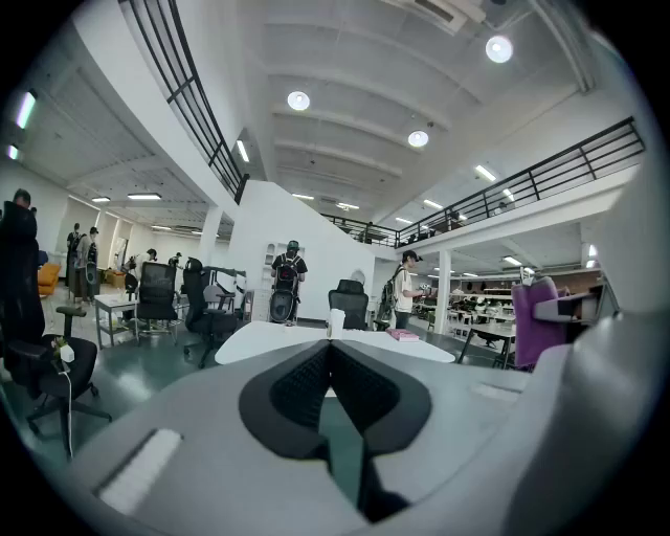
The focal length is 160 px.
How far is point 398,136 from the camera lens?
440.0cm

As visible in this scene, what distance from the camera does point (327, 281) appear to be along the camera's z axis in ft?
13.244

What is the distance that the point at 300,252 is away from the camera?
3.912 meters

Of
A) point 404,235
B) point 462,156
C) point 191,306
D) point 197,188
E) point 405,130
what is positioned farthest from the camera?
point 404,235

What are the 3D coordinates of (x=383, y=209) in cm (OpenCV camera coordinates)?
(278.2, -294.0, 782.6)

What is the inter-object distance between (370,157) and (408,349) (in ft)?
22.829

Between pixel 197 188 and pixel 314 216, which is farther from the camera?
pixel 314 216

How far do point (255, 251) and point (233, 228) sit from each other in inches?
36.54

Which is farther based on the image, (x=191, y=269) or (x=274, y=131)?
(x=274, y=131)

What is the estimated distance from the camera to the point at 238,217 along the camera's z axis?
3766 mm

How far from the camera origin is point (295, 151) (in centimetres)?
555.8

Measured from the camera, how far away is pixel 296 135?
4.872 metres

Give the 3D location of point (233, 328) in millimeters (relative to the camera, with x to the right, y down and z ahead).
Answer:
(-1074, 697, 1529)

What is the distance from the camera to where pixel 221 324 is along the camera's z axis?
59.05 inches

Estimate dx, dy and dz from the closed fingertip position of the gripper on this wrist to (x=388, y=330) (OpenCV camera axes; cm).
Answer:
(44.6, 45.4, 103.3)

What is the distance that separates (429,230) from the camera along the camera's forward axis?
16.275 ft

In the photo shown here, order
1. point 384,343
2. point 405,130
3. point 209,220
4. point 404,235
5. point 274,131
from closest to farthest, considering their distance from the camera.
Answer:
point 384,343 → point 209,220 → point 405,130 → point 274,131 → point 404,235

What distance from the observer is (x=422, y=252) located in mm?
4770

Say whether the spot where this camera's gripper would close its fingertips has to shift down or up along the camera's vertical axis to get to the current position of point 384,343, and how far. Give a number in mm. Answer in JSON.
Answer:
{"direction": "down", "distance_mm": 440}

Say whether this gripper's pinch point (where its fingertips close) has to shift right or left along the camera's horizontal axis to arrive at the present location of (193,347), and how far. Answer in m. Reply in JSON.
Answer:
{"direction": "left", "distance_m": 1.685}

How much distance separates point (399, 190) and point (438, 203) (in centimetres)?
205.1

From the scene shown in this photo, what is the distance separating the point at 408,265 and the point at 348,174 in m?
6.111

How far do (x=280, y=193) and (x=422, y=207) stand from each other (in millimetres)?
6753

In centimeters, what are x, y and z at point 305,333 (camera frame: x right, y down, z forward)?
(-16.4, 43.6, 96.1)

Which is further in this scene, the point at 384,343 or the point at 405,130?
the point at 405,130

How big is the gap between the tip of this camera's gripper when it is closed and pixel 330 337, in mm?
771

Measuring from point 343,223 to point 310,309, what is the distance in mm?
3765
